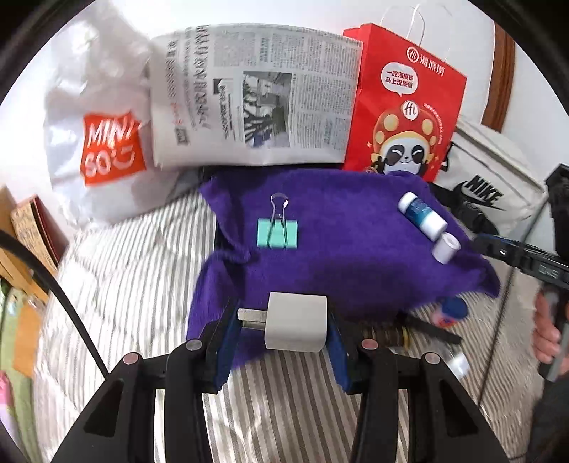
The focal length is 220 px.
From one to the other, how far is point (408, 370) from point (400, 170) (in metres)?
0.350

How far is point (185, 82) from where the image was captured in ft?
0.563

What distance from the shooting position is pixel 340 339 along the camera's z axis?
0.081 metres

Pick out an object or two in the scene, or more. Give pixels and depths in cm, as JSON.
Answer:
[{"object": "purple towel", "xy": [338, 249], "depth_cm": 23.3}, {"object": "striped bedding", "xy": [125, 285], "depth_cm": 18.4}, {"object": "white plug adapter", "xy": [297, 321], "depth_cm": 9.5}]

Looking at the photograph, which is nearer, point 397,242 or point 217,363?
point 217,363

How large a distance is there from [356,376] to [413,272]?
20.1 cm

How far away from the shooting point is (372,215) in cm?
28.3

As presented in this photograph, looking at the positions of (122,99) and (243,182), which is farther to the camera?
(243,182)

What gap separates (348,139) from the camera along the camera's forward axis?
281mm

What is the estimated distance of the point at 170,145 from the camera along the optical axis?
154 mm

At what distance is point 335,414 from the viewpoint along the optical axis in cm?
12.4

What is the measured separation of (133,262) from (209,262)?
0.116m

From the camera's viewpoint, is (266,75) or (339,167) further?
(339,167)

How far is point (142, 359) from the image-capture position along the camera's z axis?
67 millimetres

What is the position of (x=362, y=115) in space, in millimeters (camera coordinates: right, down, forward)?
(117, -188, 254)

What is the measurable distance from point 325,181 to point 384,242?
0.388ft

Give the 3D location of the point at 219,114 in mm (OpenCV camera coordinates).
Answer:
(-69, -149, 205)

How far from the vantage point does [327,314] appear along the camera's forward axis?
0.329ft
